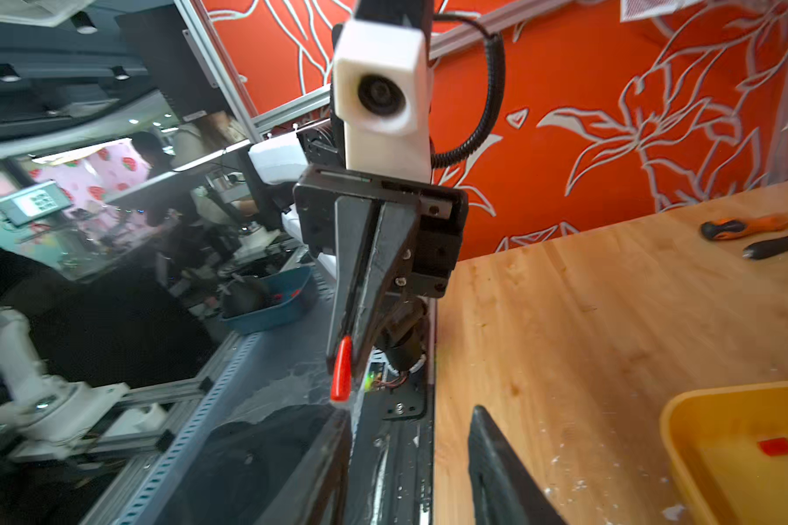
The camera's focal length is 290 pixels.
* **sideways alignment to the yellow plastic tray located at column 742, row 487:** right 301 millimeters
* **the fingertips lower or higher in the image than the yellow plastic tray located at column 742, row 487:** higher
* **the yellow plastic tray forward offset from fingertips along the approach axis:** 92 millimeters
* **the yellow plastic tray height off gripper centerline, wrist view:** down 208 millimeters
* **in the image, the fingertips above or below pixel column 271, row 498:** above
